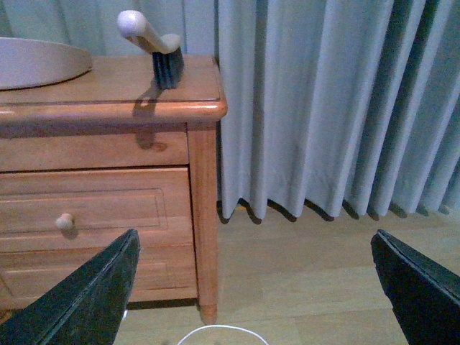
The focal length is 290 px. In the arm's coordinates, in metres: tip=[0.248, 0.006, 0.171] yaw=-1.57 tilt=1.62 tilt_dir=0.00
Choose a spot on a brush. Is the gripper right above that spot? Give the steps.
Brush: at (169, 66)
Where the gripper would land: below the image
Offset right in the image ≈ -0.103 m
Offset up in the image ≈ 0.396 m
Image right, in the arm's axes = (cos(yaw), sin(yaw)) = (cos(-1.57), sin(-1.57)) = (0.001, -1.000)
Image up, in the arm's axes = (-sin(yaw), cos(yaw)) = (1.000, 0.001)
Move = offset right * image right + offset up * image up = -0.103 * (0.001, -1.000) + 0.396 * (1.000, 0.001) = (0.396, 0.103) m
Goal = tip + move = (0.248, 0.006) + (0.396, 0.103) = (0.644, 0.109) m
Distance to move = sqrt(0.396^2 + 0.103^2) = 0.409 m
Lined up (within 0.02 m)? 0.409 >= 0.02, so no
